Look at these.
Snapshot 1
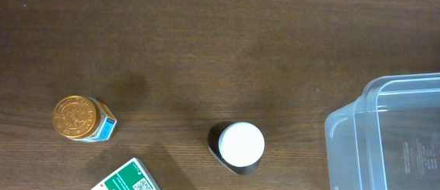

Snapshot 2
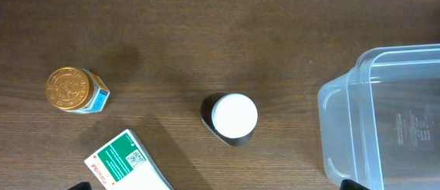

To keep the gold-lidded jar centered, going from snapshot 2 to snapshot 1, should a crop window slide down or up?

down

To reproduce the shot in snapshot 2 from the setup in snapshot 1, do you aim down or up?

down

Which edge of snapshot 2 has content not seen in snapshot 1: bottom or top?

bottom

